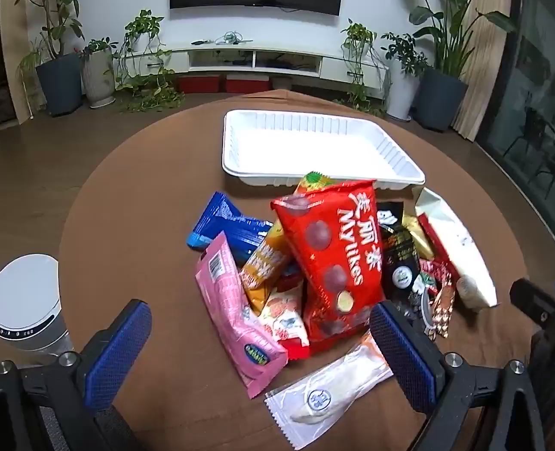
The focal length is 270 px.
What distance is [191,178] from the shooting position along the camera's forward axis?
1.333ft

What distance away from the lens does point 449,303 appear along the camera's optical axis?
276 mm

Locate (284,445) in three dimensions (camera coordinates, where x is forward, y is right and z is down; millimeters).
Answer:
(171, 10, 188)

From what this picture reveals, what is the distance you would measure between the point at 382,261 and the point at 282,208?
113 millimetres

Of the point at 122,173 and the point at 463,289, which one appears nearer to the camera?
the point at 463,289

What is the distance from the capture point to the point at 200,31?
1673 mm

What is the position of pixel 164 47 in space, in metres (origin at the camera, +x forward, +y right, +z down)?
(1.621, -0.863, -1.421)

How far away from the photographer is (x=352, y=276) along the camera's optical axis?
21.4cm

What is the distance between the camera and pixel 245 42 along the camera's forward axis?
1.743 m

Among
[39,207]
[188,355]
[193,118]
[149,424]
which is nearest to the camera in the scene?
[149,424]

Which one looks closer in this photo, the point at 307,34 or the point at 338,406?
the point at 338,406

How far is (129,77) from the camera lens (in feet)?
5.402

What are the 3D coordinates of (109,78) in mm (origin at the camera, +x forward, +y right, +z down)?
(1613, -1351, -1228)

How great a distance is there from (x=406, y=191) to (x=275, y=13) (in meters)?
2.029

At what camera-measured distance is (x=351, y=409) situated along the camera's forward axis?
0.645 feet

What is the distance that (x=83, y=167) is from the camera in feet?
3.959

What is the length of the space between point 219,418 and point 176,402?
41mm

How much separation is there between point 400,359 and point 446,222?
1.047 ft

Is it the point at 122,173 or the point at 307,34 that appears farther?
the point at 307,34

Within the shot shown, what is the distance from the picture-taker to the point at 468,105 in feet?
5.958

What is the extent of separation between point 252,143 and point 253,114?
2.92 inches

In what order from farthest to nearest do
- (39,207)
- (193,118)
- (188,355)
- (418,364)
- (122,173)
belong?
(39,207), (193,118), (122,173), (188,355), (418,364)

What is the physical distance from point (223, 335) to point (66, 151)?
72.38 inches
